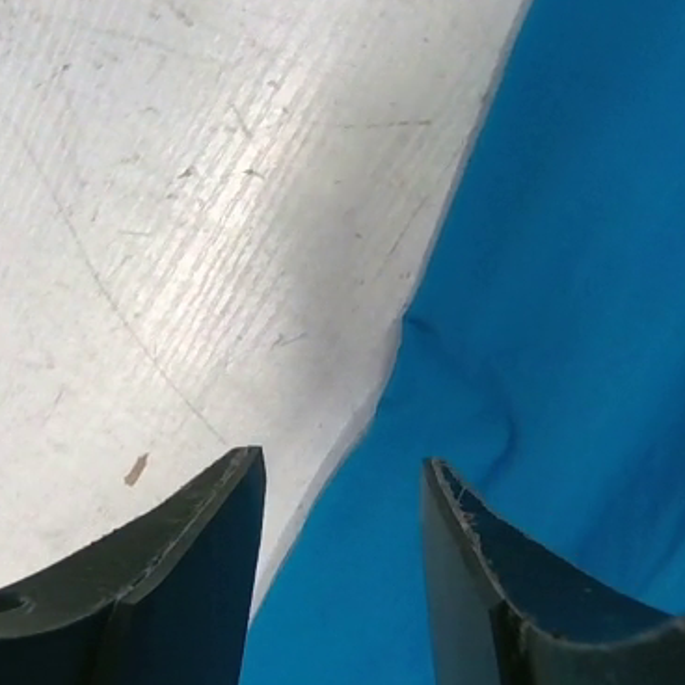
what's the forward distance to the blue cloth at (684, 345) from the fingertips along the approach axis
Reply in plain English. 6.1 centimeters along the approach axis.
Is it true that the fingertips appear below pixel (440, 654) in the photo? No.
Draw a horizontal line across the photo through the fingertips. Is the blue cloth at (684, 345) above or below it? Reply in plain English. In the photo, the blue cloth at (684, 345) is above the fingertips.
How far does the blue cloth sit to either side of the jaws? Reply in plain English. Maybe 9.6 centimeters right.
